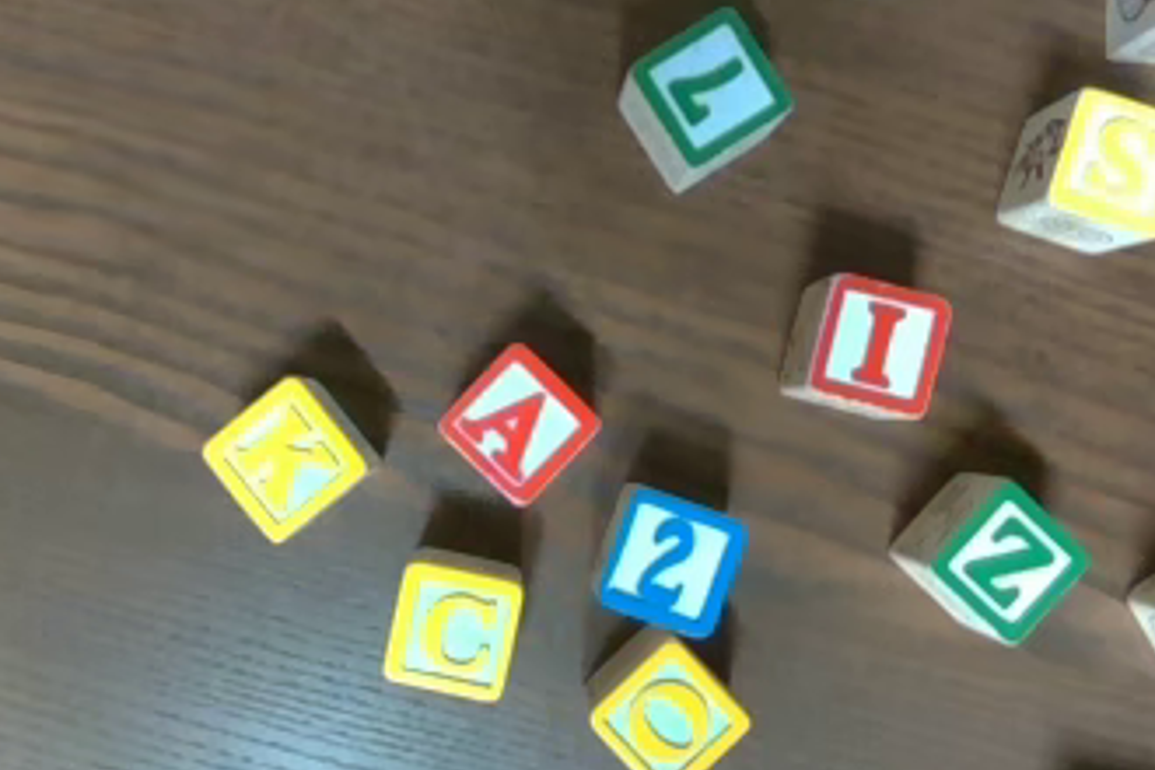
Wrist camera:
Is the blue-framed block at (656, 603) narrow enough to fit between gripper fingers that open to 6cm? (yes/no)
Answer:
Yes
Please say whether the yellow block at (292, 460) is too wide for gripper fingers that open to 6cm. (yes/no)
Answer:
No
In the picture, would the yellow block at (292, 460) be moved right or left to get to the green-faced cube at (705, 103)?
Answer:
Right
Considering only the vertical axis of the image, is the green-faced cube at (705, 103) down or up from the yellow block at (292, 460)?
Answer:
Up
From the yellow block at (292, 460), is the blue-framed block at (656, 603) down or up in the frame?
Answer:
Down
Getting the yellow block at (292, 460) to the blue-framed block at (656, 603) means moving it which way on screen, right or left?
Answer:
Right
